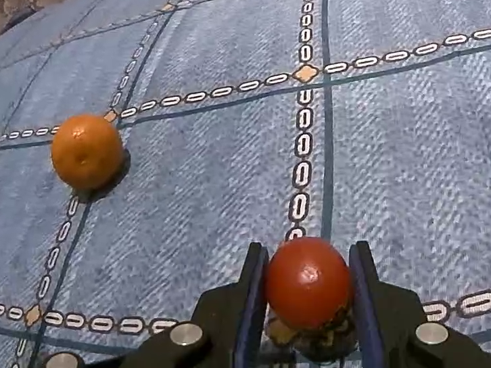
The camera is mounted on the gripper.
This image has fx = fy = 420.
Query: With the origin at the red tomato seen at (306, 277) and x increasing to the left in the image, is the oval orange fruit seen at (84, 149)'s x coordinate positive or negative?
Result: positive
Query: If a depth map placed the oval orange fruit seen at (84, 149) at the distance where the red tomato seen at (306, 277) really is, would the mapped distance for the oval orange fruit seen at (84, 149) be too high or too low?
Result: too low
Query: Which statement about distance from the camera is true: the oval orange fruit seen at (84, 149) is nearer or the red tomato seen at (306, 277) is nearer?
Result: the red tomato is nearer
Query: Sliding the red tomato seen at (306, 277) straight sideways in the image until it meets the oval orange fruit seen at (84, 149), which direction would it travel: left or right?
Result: left
